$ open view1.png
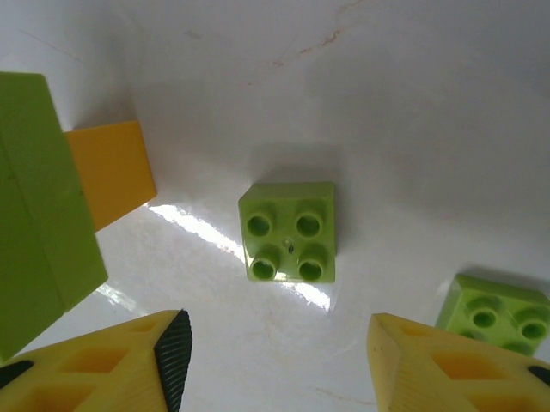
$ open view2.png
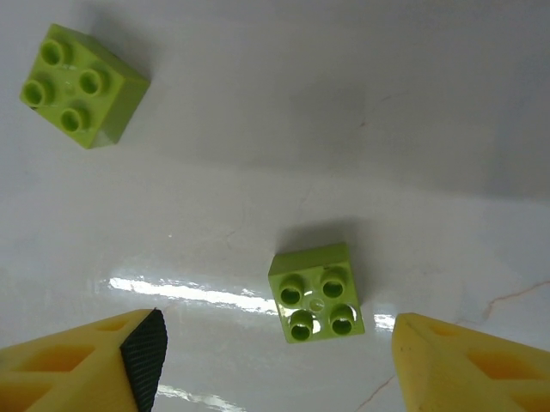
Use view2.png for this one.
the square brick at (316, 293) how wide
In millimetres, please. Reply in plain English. About 31 millimeters, judging by the image.
